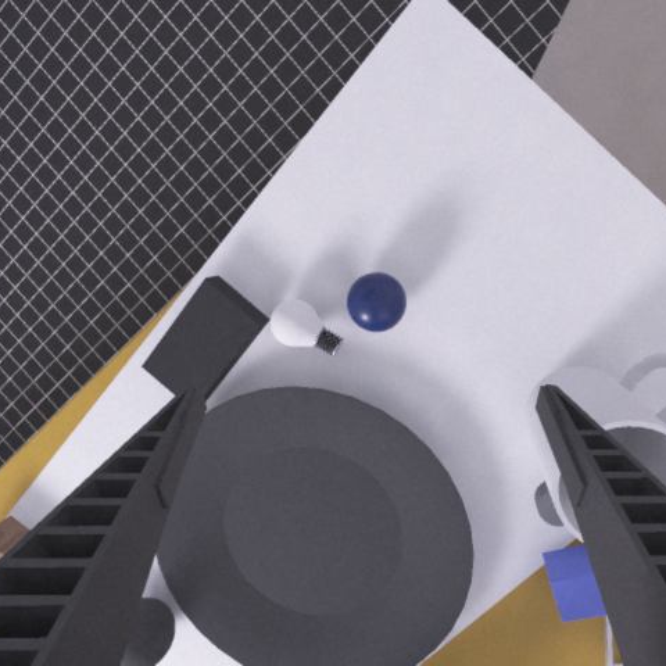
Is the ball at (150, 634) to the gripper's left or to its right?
Left.
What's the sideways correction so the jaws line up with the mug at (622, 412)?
Right: 134 millimeters.
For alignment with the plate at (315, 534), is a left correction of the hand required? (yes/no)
Yes.
